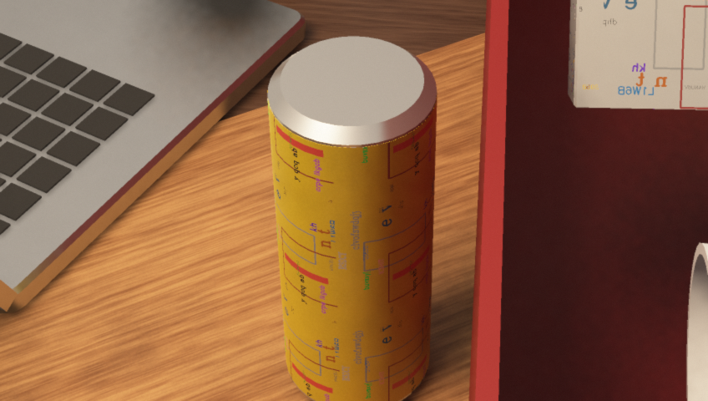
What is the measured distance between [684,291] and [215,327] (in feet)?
0.593

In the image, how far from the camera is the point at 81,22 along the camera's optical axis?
69.6cm

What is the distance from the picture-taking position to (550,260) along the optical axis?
1.934ft

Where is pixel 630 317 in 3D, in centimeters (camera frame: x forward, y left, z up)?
(56.7, -10.5, -4.4)

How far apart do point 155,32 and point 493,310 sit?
1.250 ft

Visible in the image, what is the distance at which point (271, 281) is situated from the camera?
588 mm

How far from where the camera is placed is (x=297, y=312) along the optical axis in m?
0.512

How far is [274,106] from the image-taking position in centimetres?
46.1

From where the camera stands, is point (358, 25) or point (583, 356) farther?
point (358, 25)

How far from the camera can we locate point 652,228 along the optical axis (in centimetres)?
60.2

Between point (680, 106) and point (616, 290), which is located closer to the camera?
point (680, 106)

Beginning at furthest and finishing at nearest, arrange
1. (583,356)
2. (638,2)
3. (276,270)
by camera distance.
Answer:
1. (276,270)
2. (583,356)
3. (638,2)

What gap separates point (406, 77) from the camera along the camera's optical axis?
465 mm

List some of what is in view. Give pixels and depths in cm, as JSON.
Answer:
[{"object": "can", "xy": [355, 216], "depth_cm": 46.8}]

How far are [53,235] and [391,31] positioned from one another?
20.3cm

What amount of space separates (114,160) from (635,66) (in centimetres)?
25.7

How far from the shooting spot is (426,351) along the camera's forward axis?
1.762ft

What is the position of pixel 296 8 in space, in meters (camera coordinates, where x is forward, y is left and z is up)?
(0.723, 0.028, 0.093)
